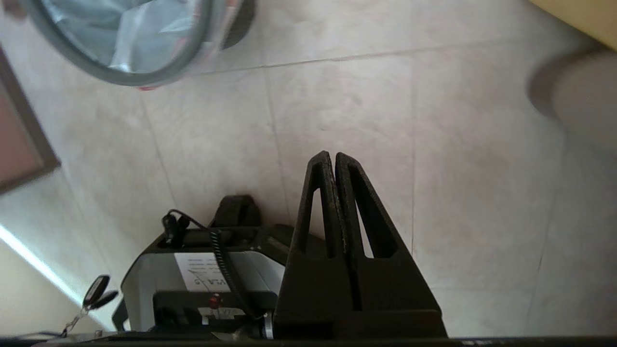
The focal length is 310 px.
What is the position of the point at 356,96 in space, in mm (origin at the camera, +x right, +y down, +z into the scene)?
(97, -158, 646)

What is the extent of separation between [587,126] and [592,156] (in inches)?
8.37

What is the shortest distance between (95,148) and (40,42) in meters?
0.26

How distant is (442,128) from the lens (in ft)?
2.13

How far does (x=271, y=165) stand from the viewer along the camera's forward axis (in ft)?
2.43

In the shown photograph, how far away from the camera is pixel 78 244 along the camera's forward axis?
96.0 centimetres

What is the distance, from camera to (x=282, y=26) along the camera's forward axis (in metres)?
0.61

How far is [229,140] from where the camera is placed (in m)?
0.73

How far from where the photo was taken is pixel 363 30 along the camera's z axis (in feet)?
1.94

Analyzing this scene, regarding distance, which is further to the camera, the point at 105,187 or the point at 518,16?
the point at 105,187

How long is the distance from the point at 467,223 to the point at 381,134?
12.07 inches

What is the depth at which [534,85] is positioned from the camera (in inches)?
22.27

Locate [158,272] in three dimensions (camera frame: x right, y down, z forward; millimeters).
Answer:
(-288, 190, 591)

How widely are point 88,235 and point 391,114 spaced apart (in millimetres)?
939

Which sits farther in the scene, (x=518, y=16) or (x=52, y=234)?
(x=52, y=234)

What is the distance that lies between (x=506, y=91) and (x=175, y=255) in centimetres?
69.5

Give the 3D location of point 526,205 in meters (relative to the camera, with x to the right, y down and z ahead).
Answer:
(0.487, 0.074, 0.697)

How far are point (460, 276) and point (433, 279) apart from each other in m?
0.07

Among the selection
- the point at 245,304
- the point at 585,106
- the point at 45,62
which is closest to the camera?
the point at 585,106

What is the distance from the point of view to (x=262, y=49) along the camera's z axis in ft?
2.08

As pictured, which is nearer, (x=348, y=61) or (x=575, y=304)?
(x=348, y=61)

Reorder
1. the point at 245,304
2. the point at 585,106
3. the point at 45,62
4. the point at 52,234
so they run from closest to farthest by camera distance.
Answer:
1. the point at 585,106
2. the point at 245,304
3. the point at 45,62
4. the point at 52,234

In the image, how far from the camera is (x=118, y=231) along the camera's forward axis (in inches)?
35.87
